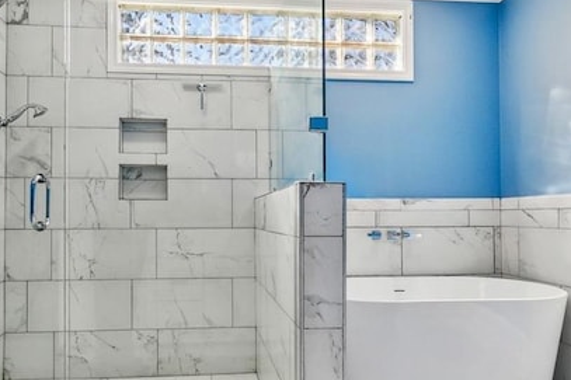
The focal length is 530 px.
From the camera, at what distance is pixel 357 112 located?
336cm

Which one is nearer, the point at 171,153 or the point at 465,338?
the point at 465,338

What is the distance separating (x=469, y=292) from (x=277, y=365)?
4.80ft

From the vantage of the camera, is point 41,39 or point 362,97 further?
point 362,97

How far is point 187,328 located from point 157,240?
0.51 meters

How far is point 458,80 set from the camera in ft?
11.4

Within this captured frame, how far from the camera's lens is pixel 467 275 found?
3.36m

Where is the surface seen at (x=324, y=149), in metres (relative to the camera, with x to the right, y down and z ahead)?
(0.13, -0.14, 1.80)

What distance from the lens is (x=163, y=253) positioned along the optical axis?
2901 mm

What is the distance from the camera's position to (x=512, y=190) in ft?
10.9

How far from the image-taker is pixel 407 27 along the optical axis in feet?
11.2

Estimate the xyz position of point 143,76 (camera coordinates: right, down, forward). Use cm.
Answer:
(-79, -63, 296)

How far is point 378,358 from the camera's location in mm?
2306

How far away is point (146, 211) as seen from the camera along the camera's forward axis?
2.89 m

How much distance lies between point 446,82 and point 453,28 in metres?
0.35

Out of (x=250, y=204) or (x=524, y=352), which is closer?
(x=524, y=352)

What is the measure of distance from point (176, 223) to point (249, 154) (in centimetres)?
56

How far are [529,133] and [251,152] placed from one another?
1.64 metres

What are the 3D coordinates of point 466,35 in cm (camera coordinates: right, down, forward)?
(117, -99, 349)

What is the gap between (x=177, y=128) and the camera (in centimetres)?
297

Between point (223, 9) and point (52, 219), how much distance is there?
1.52 metres
